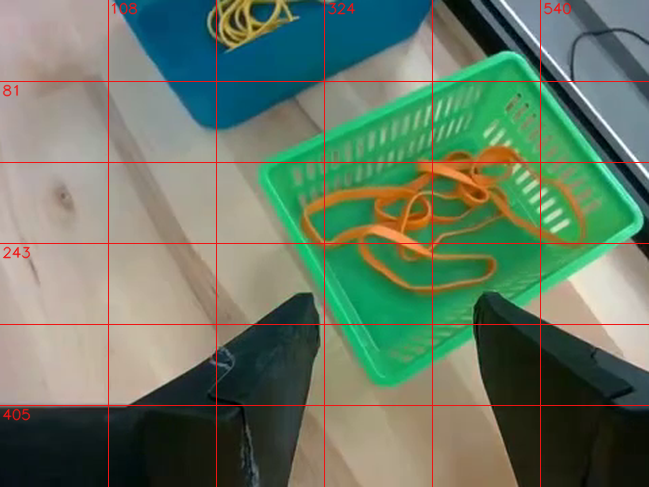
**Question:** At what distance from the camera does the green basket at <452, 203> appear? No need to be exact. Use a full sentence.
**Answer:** The green basket at <452, 203> appears at a camera distance of 25 cm.

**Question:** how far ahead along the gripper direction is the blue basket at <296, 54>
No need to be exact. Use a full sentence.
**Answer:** Along where the gripper points, the separation between its tips and the blue basket at <296, 54> is 16 cm.

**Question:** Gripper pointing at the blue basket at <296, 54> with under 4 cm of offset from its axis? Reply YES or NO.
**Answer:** NO

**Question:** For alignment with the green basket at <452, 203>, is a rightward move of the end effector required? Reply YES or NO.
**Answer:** YES

